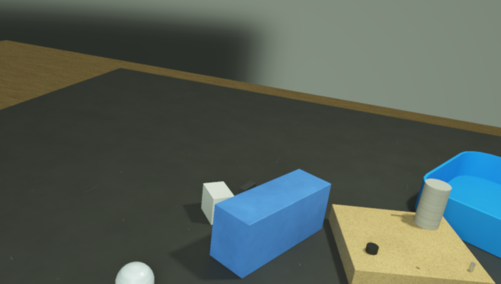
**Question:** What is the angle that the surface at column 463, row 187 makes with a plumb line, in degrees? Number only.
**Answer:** 90

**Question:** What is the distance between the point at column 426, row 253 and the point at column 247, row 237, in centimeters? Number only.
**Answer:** 24.2

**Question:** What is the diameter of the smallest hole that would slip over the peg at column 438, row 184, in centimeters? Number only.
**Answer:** 3.5

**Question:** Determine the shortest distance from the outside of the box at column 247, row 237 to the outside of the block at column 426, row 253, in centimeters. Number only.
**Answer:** 1.5

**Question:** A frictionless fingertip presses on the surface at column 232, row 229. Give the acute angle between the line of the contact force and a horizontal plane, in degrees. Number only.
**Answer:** 0

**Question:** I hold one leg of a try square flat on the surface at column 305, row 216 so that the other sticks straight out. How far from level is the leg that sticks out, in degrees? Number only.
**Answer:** 0

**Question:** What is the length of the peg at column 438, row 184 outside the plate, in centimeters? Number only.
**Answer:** 6.4

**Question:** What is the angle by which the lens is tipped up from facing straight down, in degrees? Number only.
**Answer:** 68

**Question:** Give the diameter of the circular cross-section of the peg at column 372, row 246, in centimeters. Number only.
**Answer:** 1.5

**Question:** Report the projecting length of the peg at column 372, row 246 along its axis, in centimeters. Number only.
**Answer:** 0.8

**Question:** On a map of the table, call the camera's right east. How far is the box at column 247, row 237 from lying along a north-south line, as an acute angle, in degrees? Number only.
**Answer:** 40

